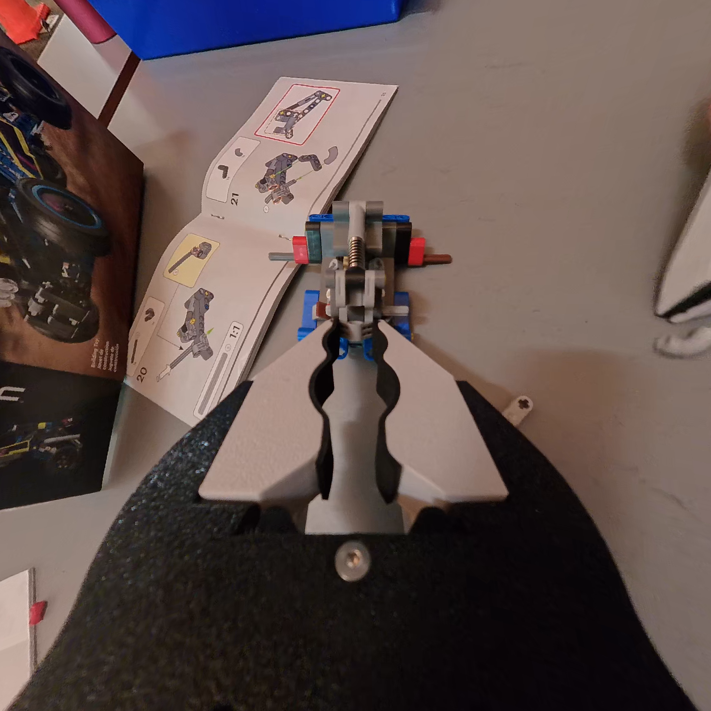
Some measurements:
**I want to know how far the printed box near (57, 269) is from the camera. (Unit: cm)**
The distance between the camera and the printed box near (57, 269) comes out to 17.3 cm.

**Nearer to camera: the open instruction booklet near (246, 238), or the blue bin near (246, 23)?**
Depth-wise, of the open instruction booklet near (246, 238) and the blue bin near (246, 23), the nearer is the open instruction booklet.

**Can you tell how far the brick assembly near (357, 246) is from the camera, in cm?**
Along the camera's viewing axis, the brick assembly near (357, 246) is 12.9 cm out.

**How do the spot at pixel (66, 404) and the spot at pixel (436, 535) compare, which is closer to the camera?**
The spot at pixel (66, 404) and the spot at pixel (436, 535) differ in depth, and the closer of them is the spot at pixel (436, 535).

**How far is the spot at pixel (431, 109) from me, looking through this camera, in cm?**
In this image, the depth of the spot at pixel (431, 109) is roughly 20.0 cm.

**Find the depth of the spot at pixel (51, 518). (Unit: cm)**
The z-distance from the camera to the spot at pixel (51, 518) is 19.1 cm.

